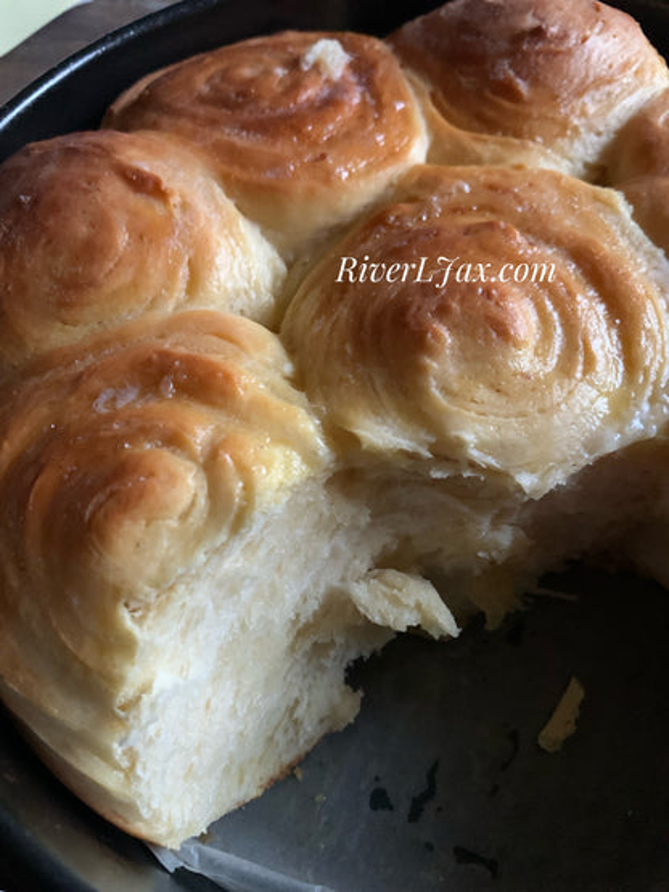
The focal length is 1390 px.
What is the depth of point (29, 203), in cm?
34.0
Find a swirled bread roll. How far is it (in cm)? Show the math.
Location: (290, 126)
Endpoints: (116, 100), (425, 145)
Size in the image = √((425 − 116)² + (145 − 100)²) = 312 px
Actual size ≈ 8.0 cm
Depth = focal length × actual size ÷ size in the image = 1390 × 8.0 ÷ 312 = 35.6 cm
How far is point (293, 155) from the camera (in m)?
0.348
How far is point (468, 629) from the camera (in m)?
0.382
